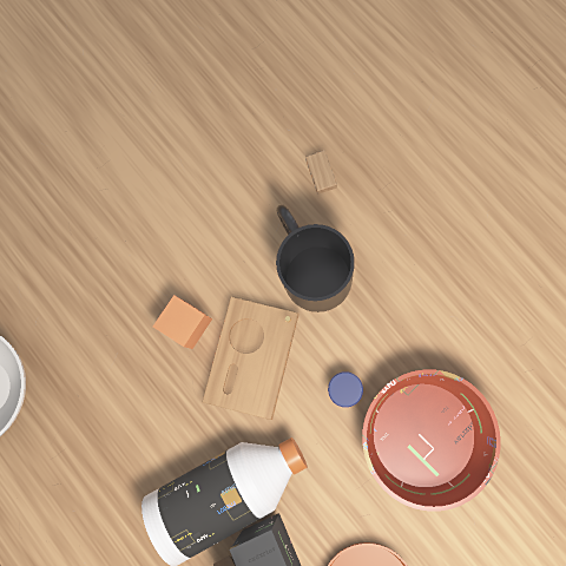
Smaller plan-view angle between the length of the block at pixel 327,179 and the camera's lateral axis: 72 degrees
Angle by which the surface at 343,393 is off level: 0 degrees
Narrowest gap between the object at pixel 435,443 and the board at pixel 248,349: 87 millimetres
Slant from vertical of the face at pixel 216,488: 73 degrees
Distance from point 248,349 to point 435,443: 200 millimetres
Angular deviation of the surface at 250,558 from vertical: 90 degrees
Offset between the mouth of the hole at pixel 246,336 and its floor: 5 millimetres
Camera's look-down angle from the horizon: 79 degrees
